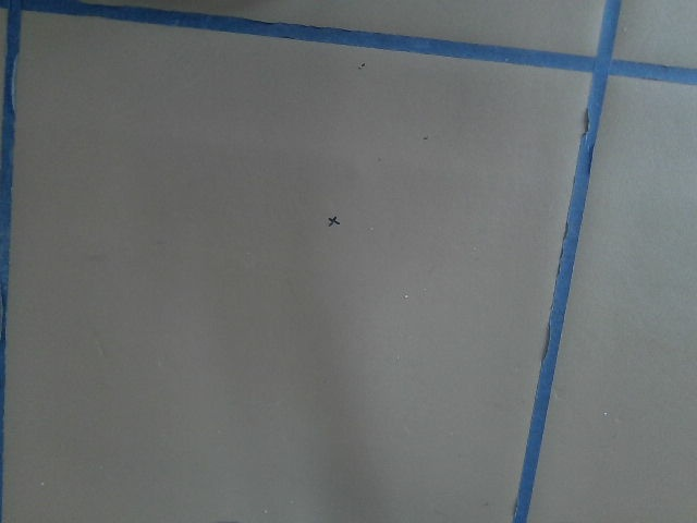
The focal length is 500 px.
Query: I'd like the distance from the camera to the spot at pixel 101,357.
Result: Estimated at 37.3 cm.
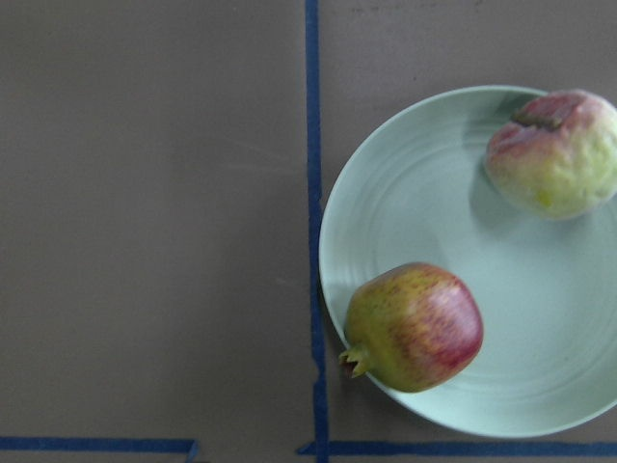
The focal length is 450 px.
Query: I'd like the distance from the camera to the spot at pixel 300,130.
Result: Estimated at 33.9 cm.
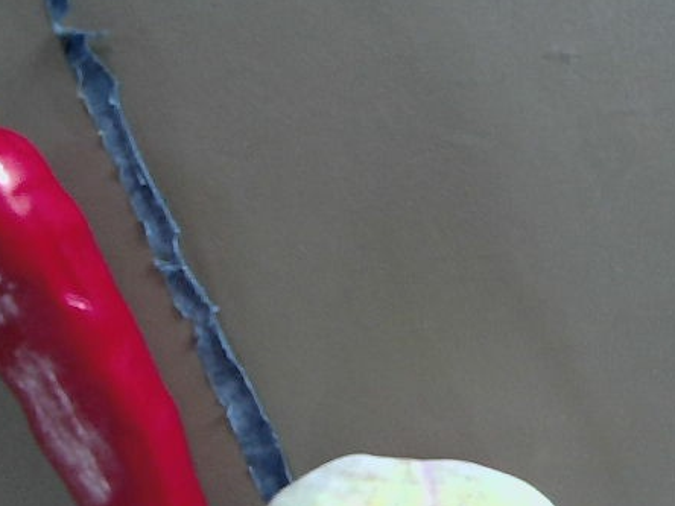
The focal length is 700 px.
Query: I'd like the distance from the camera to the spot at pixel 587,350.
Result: Estimated at 17.7 cm.
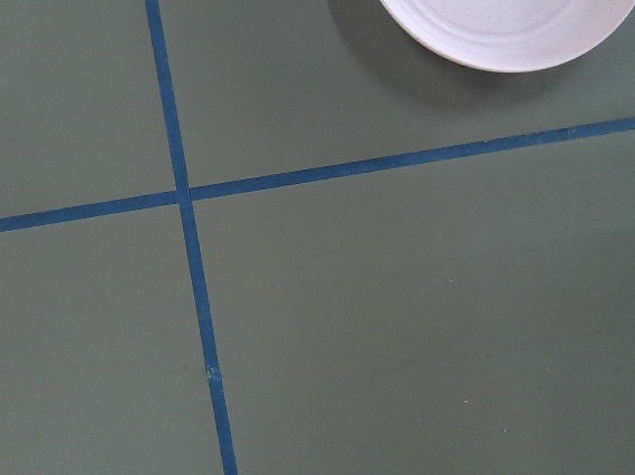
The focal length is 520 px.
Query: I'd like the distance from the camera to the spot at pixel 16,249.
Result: Estimated at 38.3 cm.
